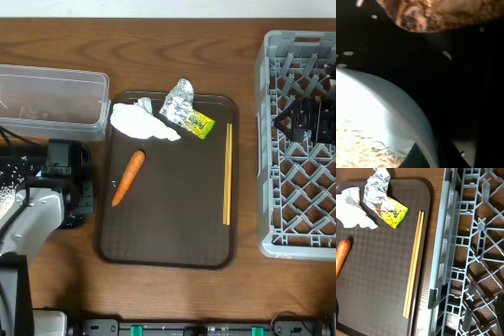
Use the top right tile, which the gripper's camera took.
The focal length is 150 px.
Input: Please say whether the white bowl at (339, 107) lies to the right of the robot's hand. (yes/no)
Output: No.
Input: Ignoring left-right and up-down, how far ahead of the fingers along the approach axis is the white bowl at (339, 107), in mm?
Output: It's 14 millimeters.
